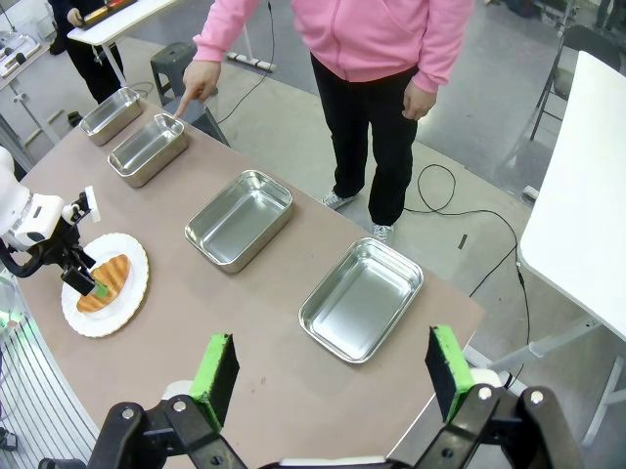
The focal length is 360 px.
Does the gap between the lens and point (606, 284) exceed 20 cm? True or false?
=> True.
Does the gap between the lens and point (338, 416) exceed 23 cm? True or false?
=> True.
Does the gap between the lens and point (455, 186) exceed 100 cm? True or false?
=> True.
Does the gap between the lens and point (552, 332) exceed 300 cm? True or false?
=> False.
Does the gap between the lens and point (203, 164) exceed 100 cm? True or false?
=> False.
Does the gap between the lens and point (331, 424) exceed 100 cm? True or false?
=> False.
